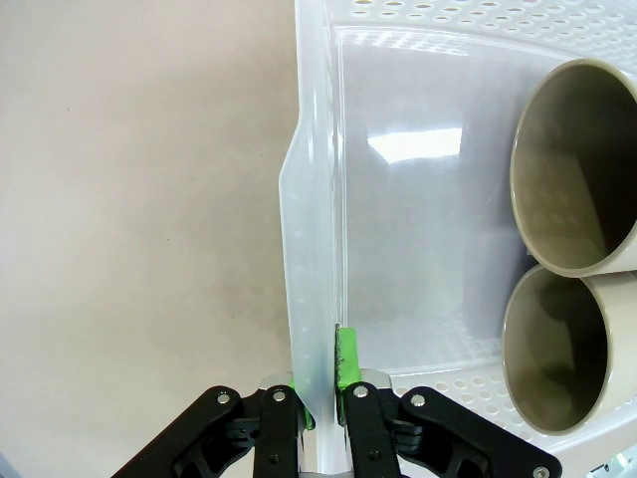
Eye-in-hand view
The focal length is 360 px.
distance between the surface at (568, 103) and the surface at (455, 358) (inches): 5.9
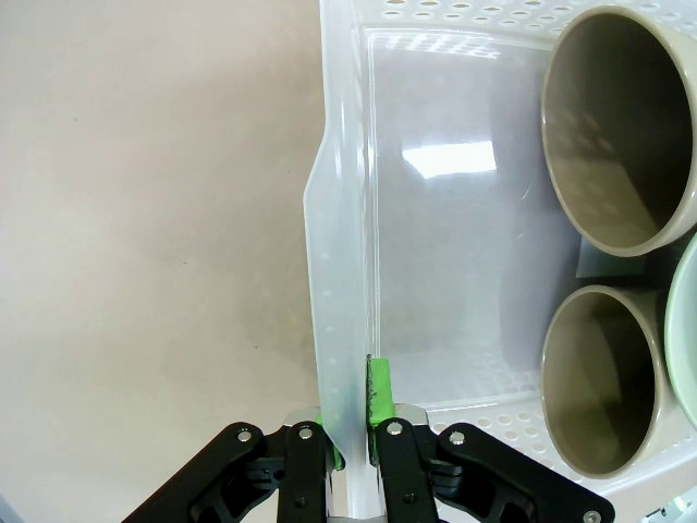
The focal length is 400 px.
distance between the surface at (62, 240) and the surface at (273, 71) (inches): 5.3
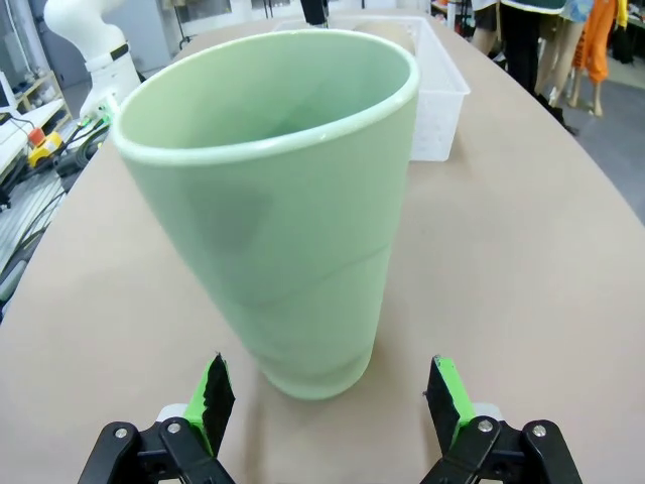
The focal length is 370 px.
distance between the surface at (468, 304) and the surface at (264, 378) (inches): 5.2
